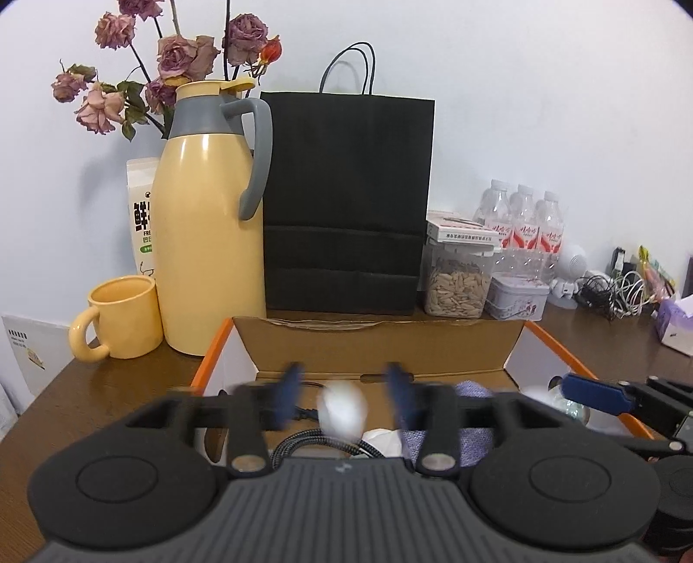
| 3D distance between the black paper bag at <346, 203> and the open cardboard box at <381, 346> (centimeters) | 22.0 |
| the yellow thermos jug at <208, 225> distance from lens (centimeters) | 30.7 |
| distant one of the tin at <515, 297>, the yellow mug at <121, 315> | tin |
